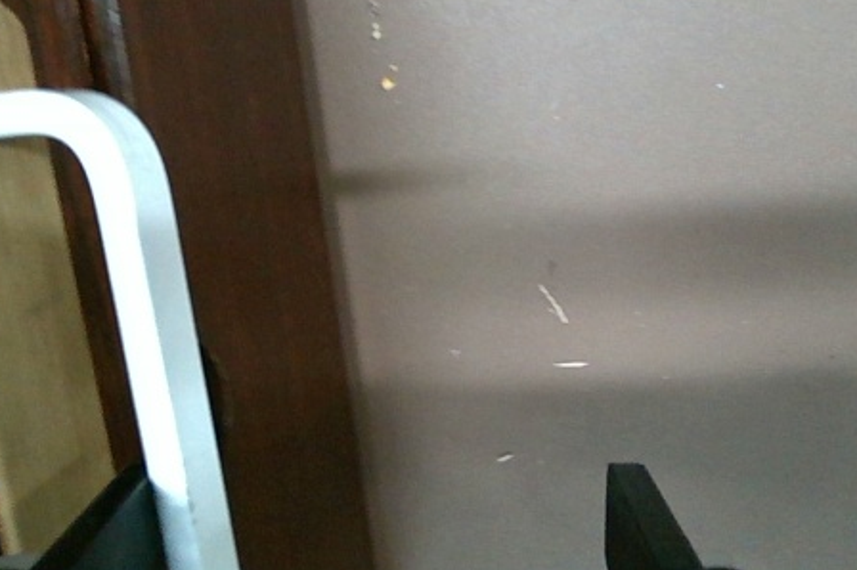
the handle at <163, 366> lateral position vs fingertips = Left 0.04 metres.
